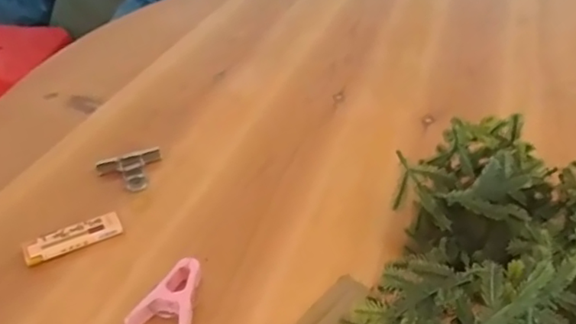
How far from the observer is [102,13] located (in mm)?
1550

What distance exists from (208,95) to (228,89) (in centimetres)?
2.6

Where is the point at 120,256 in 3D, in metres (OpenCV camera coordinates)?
(-0.139, 0.078, 0.478)

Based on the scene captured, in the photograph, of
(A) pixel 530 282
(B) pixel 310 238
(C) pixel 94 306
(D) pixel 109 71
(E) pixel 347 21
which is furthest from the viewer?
(E) pixel 347 21

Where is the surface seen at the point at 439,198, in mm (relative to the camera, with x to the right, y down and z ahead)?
(120, 29, 456)

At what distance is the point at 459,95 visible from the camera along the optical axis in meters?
0.661

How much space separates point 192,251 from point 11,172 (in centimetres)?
22.3

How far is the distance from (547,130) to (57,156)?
0.517 meters

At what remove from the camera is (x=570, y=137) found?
592mm

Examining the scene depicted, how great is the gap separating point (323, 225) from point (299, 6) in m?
0.477

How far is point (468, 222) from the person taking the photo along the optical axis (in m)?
0.451

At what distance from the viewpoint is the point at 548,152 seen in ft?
1.941

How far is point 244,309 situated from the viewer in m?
0.427

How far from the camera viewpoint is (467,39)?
76.9 cm

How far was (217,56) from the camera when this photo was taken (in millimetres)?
740

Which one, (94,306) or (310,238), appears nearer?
(94,306)

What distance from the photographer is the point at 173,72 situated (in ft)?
2.372

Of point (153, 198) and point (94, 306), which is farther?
point (153, 198)

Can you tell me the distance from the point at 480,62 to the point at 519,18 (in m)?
0.159

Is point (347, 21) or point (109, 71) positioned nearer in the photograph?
point (109, 71)

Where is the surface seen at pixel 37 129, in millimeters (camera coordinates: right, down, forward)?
(-270, -35, 620)

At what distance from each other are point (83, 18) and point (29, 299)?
129.1 centimetres

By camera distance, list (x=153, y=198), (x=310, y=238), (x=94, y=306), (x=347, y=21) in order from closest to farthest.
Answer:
1. (x=94, y=306)
2. (x=310, y=238)
3. (x=153, y=198)
4. (x=347, y=21)
